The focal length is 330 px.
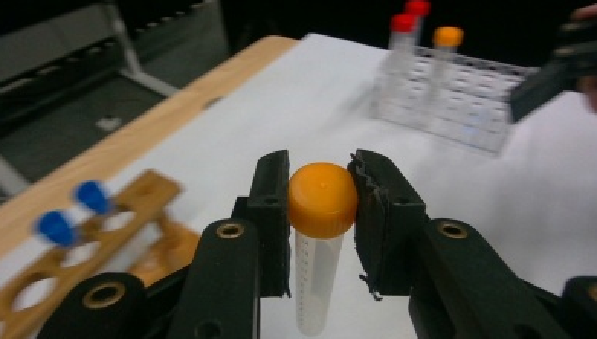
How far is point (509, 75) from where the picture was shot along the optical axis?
0.373 meters

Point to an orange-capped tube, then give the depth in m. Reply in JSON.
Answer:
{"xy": [319, 208], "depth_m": 0.090}

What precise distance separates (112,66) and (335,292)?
197.7 cm

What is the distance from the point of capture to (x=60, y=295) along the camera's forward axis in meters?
0.183

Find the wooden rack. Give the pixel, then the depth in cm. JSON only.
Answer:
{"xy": [81, 252], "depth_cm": 20.5}

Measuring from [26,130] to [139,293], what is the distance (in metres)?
1.830

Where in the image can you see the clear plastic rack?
[461, 92]

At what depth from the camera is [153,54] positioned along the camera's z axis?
1922 mm

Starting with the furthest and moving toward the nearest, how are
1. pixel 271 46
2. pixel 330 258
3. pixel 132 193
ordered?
1. pixel 271 46
2. pixel 132 193
3. pixel 330 258

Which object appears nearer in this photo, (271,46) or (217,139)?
(217,139)

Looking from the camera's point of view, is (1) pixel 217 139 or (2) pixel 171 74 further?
(2) pixel 171 74

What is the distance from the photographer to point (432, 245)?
0.067 meters

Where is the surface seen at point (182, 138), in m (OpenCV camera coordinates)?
(-0.147, -0.040, 0.413)

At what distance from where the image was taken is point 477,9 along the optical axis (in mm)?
854

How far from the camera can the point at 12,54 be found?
1.291 m

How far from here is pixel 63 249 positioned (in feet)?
0.657

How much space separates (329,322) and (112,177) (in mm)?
280

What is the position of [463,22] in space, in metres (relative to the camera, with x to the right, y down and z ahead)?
(0.443, -0.397, 0.894)

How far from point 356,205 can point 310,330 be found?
13.8cm

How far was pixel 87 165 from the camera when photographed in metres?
0.409
